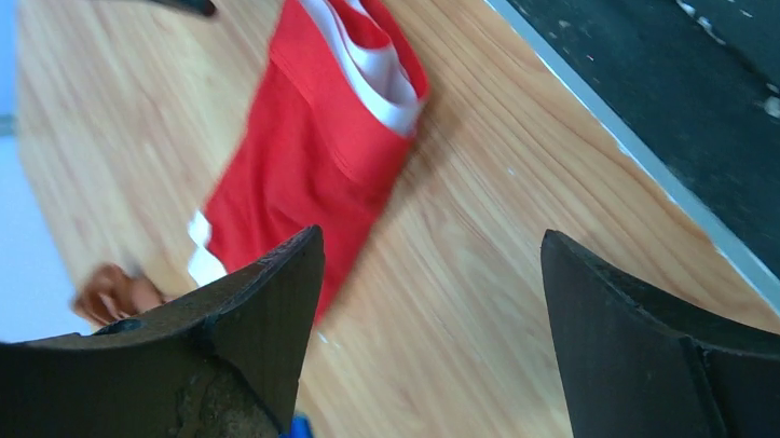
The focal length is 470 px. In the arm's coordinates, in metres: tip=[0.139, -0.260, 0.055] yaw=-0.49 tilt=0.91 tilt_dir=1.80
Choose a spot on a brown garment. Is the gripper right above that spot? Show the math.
Brown garment: at (115, 297)
Where the gripper would land: (508, 206)
Offset right in the picture ≈ -0.385 m
Offset up in the picture ≈ -0.160 m
Picture right, in the arm's axes = (cos(yaw), sin(yaw)) = (cos(-0.49), sin(-0.49)) = (0.882, -0.471)
Picture up, in the arm's axes = (-sin(yaw), cos(yaw)) = (0.471, 0.882)
Move = offset right × picture right + offset up × picture up = -0.385 × (0.882, -0.471) + (-0.160) × (0.471, 0.882) = (-0.415, 0.040) m
Goal = tip + move = (0.139, -0.260) + (-0.415, 0.040) = (-0.276, -0.220) m
Length of the move = √((-0.415)² + 0.040²) = 0.417 m
Lined up (within 0.02 m)? 0.417 ≥ 0.02, so no
